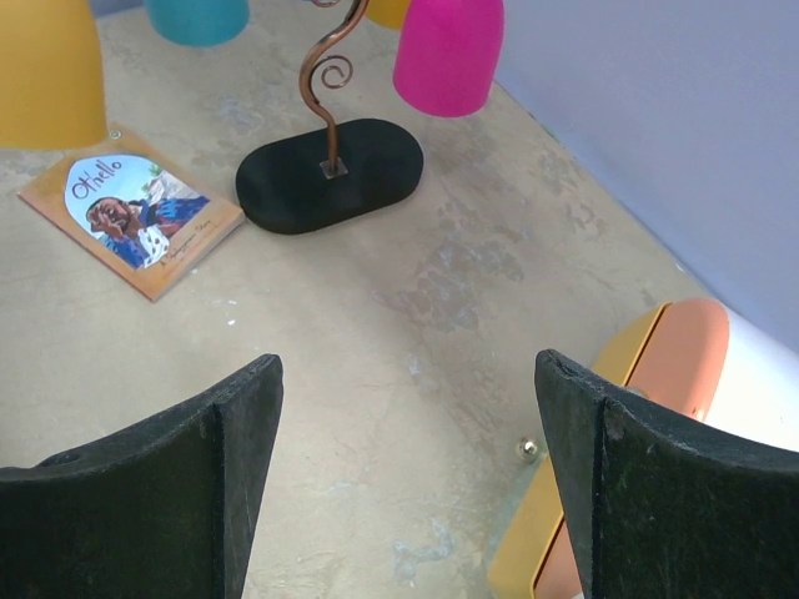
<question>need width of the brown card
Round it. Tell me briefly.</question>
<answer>5 inches or so.</answer>
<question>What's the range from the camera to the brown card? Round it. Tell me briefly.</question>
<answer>Depth: 20 inches.</answer>
